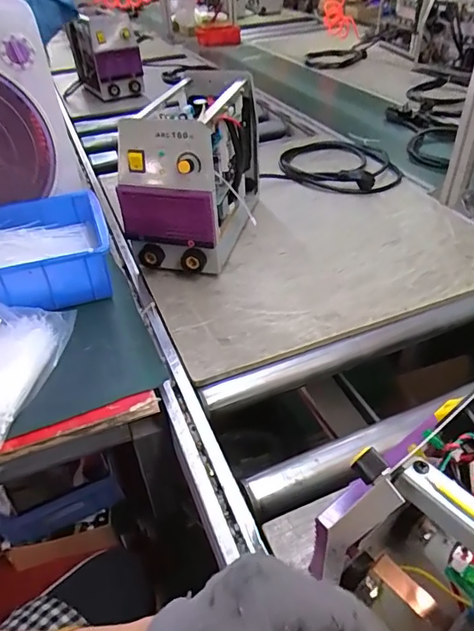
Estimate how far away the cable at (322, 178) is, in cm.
108.9
